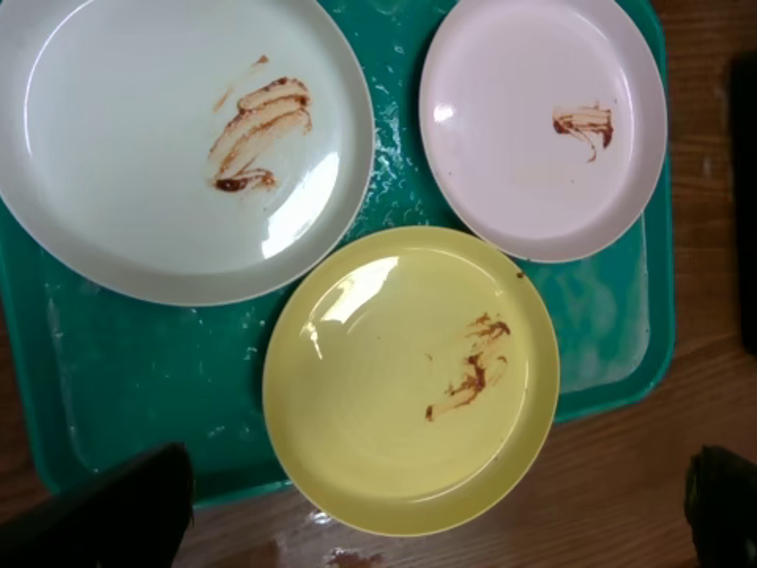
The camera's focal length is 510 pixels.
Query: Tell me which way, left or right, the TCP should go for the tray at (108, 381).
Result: left
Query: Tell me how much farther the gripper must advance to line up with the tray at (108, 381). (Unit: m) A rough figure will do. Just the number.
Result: 0.15
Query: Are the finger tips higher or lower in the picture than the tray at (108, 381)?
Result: lower
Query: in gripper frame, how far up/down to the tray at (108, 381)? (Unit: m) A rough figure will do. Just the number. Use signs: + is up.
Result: -0.09
